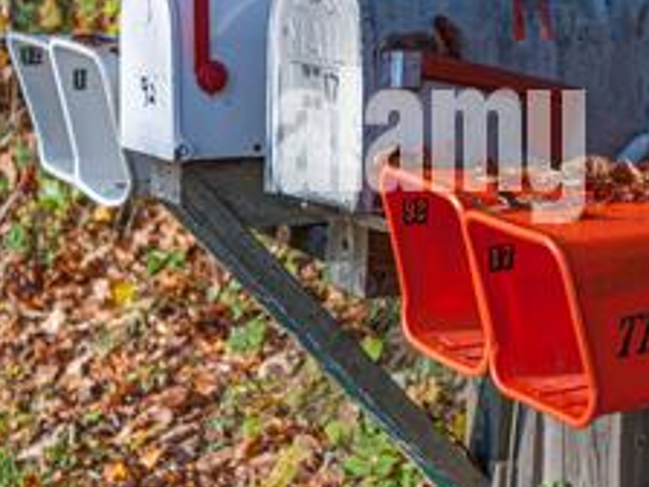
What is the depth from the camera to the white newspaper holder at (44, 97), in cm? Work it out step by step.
Edges: (26, 33), (63, 181)
Actual size across the line of sight ≈ 32.7 cm
Size in the image = sqrt((63 - 26)^2 + (181 - 33)^2) = 153 px
Focal length ≈ 1780 px
Distance from the camera = focal length * actual size / size in the image = 1780 * 32.7 / 153 = 380.4 cm
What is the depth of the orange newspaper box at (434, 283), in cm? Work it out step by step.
Edges: (417, 173), (451, 368)
Actual size across the line of sight ≈ 27.9 cm
Size in the image = sqrt((451 - 417)^2 + (368 - 173)^2) = 198 px
Distance from the camera = focal length * actual size / size in the image = 1780 * 27.9 / 198 = 250.8 cm
